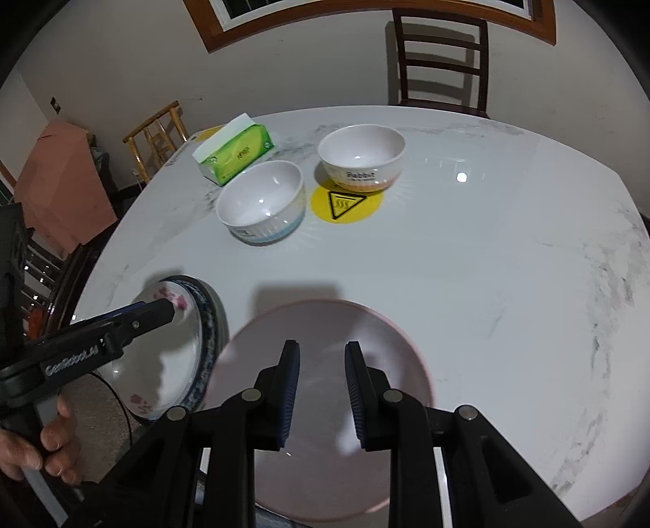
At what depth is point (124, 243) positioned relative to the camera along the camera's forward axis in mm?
436

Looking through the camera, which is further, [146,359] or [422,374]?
[146,359]

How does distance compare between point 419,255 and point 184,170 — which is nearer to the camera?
point 419,255

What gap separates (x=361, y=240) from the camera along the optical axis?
28.3 cm

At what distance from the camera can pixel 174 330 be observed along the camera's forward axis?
0.269m

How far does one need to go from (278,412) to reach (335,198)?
11.85 inches

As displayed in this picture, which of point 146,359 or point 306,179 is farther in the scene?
point 306,179

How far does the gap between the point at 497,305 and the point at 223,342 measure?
0.952ft

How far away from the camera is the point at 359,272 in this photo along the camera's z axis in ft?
0.867

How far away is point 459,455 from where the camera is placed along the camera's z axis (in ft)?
0.165

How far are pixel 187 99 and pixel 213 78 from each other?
0.238 m

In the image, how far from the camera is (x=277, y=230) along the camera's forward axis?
27.4cm

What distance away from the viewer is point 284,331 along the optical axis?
181mm

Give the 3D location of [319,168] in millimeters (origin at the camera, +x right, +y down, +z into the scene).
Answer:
(-1, -180, 369)

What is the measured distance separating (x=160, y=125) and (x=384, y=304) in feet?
4.988

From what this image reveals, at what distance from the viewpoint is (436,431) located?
6.3 cm

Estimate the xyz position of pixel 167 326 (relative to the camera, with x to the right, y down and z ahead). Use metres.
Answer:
(-0.198, 0.059, 0.275)

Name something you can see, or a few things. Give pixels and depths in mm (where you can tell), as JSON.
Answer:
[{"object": "dark chair", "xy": [441, 61]}, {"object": "yellow warning sticker", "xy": [345, 203], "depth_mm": 318}, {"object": "green tissue pack", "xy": [234, 154], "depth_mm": 385}, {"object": "plain pink plate", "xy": [325, 410], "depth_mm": 201}, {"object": "white marble table", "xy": [508, 264], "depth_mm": 224}]
